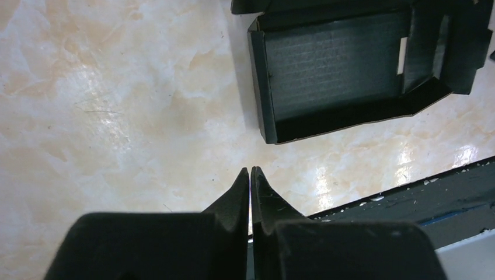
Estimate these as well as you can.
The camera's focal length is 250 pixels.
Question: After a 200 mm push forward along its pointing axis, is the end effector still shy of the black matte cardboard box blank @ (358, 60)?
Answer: No.

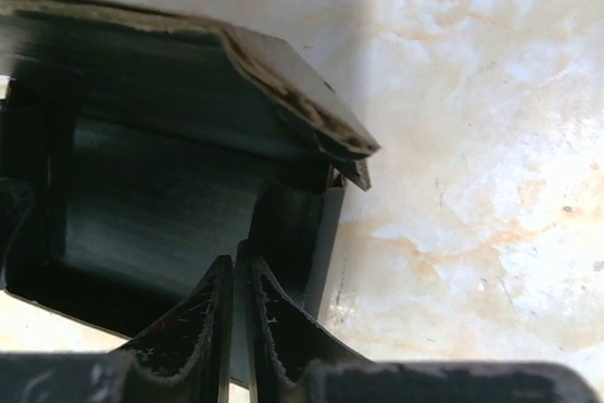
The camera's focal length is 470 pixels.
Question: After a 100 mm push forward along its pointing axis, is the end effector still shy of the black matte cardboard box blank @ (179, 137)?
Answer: No.

